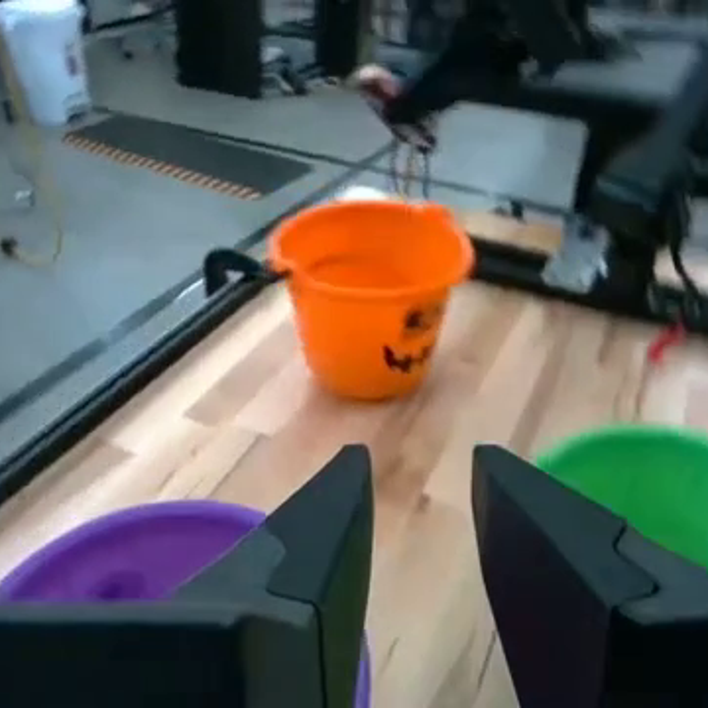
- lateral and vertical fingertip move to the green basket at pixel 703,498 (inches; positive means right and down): (+7.5, +6.0)
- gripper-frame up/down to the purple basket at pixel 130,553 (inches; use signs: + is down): +5.5
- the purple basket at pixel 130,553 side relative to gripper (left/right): left
